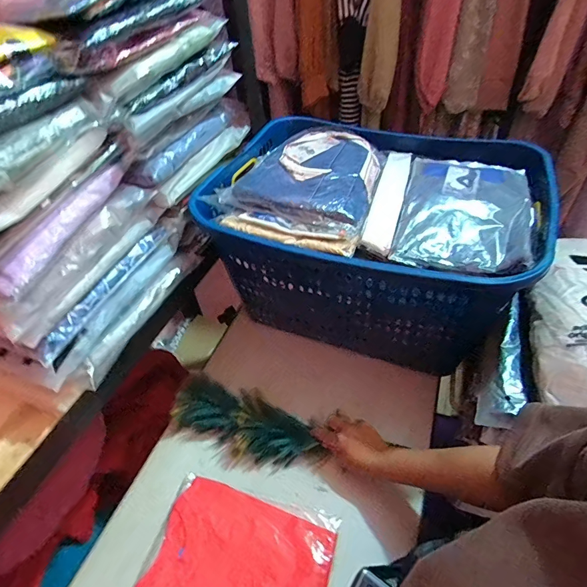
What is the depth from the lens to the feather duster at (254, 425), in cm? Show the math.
Edge pixels: (183, 382), (312, 451)
True size parallel to the image plane: about 25.6 cm
Apparent size = sqrt((312 - 183)^2 + (451 - 382)^2) = 146 px
Focal length: about 380 px
Depth = focal length * true size / apparent size = 380 * 25.6 / 146 = 66.6 cm
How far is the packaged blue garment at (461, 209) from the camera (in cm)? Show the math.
Edge pixels: (398, 217), (535, 218)
True size parallel to the image plane: about 22.2 cm
Apparent size = sqrt((535 - 398)^2 + (218 - 217)^2) = 137 px
Depth = focal length * true size / apparent size = 380 * 22.2 / 137 = 61.6 cm
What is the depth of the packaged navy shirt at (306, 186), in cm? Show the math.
Edge pixels: (234, 183), (363, 223)
True size parallel to the image plane: about 23.9 cm
Apparent size = sqrt((363 - 234)^2 + (223 - 183)^2) = 135 px
Depth = focal length * true size / apparent size = 380 * 23.9 / 135 = 67.3 cm
